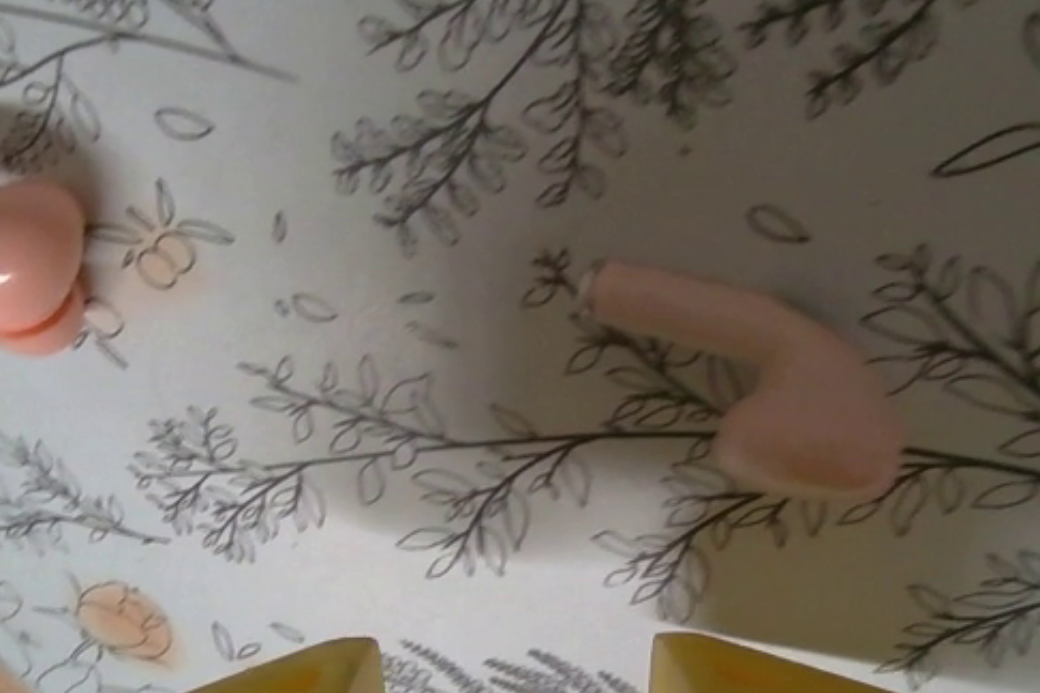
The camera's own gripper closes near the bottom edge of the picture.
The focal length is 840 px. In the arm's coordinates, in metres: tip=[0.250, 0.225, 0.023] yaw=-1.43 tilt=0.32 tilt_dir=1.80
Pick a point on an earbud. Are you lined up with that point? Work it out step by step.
Earbud: at (3, 247)
Spot straight below the gripper: (548, 594)
Error right in the picture ≈ -0.055 m
Error up in the picture ≈ 0.045 m
Picture right, in the arm's axes = (cos(yaw), sin(yaw)) = (cos(-1.43), sin(-1.43)) = (0.140, -0.990)
Picture up, in the arm's axes = (-sin(yaw), cos(yaw)) = (0.990, 0.140)
Move = error right × picture right + error up × picture up = -0.055 × (0.140, -0.990) + 0.045 × (0.990, 0.140) = (0.037, 0.061) m
Target = tip + move = (0.250, 0.225) + (0.037, 0.061) = (0.287, 0.286) m
Distance to move = √(0.037² + 0.061²) = 0.071 m
Lined up (within 0.02 m)? 0.071 ≥ 0.02, so no
